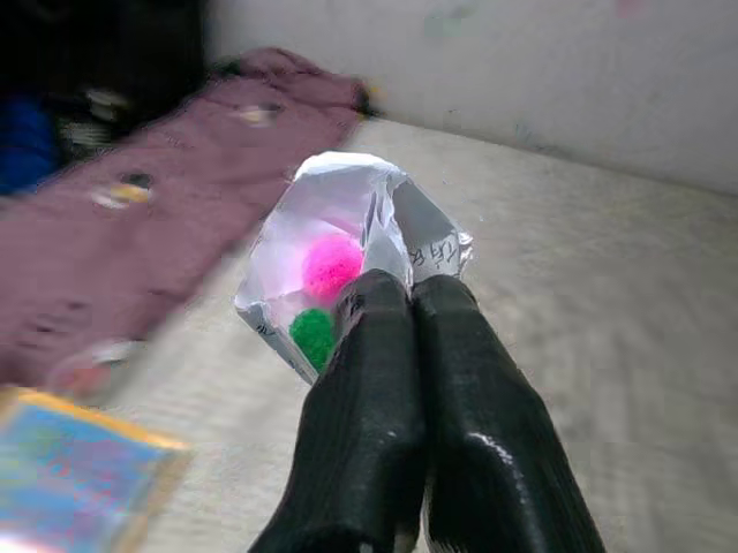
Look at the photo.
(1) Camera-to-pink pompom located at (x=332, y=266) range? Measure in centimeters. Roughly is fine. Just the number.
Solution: 12
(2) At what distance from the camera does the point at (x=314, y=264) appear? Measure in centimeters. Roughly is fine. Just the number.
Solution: 13
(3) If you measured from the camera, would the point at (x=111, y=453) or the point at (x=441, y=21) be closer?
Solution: point at (x=111, y=453)
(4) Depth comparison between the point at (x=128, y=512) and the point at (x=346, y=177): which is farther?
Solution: point at (x=128, y=512)
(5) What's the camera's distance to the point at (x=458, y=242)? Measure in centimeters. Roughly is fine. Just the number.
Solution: 13
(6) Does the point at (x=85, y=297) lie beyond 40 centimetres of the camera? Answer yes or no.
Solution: Yes
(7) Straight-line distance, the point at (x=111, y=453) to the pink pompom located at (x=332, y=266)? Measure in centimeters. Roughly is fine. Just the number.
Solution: 44
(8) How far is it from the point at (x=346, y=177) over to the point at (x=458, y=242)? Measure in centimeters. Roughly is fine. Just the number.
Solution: 4
